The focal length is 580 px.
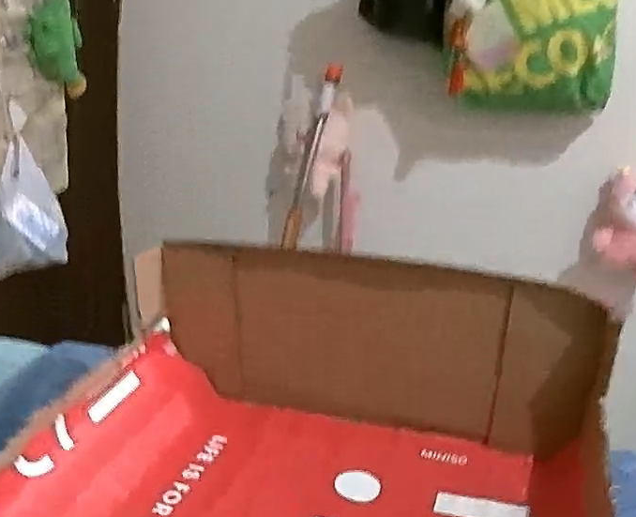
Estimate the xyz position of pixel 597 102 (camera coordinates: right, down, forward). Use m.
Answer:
(0.528, -0.343, 1.032)

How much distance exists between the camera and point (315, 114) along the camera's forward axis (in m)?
1.29

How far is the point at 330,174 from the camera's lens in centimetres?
130.7

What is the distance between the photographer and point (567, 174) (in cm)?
117.6

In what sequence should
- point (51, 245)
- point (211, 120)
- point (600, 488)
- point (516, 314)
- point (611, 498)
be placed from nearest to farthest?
point (611, 498)
point (600, 488)
point (516, 314)
point (51, 245)
point (211, 120)

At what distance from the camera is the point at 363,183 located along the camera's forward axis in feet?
4.53

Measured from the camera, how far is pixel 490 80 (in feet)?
3.50

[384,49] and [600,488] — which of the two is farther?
[384,49]

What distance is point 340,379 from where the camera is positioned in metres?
0.44

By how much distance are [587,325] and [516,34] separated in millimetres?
824

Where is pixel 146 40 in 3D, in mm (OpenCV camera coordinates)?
(-496, -648, 1531)

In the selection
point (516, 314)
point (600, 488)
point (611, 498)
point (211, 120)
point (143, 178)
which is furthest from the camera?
point (143, 178)

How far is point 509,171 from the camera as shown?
1.23 meters

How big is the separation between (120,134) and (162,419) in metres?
1.41

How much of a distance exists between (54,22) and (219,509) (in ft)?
4.24

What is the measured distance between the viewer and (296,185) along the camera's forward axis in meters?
1.34

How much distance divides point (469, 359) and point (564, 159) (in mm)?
927

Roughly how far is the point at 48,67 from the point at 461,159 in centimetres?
101.6

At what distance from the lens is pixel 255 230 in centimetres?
154.0

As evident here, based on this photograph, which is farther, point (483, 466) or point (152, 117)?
point (152, 117)

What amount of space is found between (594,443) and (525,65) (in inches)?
35.01

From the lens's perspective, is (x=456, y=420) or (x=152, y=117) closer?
(x=456, y=420)

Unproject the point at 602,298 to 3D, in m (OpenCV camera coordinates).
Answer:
(0.643, 0.067, 1.202)
